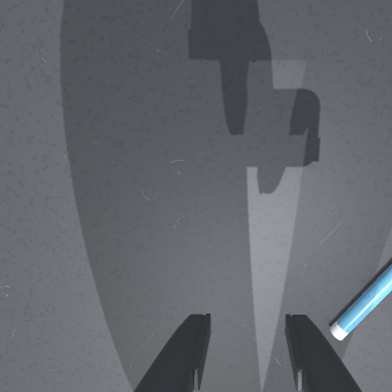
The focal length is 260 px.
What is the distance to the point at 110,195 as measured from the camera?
9.64 inches

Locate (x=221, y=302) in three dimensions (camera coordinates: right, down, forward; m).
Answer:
(0.026, 0.104, 0.249)

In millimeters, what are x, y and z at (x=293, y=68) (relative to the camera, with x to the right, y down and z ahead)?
(75, -96, 189)

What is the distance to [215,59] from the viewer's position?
20.1 cm

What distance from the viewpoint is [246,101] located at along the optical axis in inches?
7.96

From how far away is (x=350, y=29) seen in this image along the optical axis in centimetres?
17.5

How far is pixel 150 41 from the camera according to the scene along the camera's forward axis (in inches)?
8.20

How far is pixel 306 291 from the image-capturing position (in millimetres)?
229

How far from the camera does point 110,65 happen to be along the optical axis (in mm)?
219

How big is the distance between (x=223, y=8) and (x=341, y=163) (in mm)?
146

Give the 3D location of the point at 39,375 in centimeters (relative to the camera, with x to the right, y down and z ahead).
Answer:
(-16.3, 19.4, 31.3)

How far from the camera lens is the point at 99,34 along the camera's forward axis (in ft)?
0.706

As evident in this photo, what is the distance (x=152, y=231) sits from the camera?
0.245m
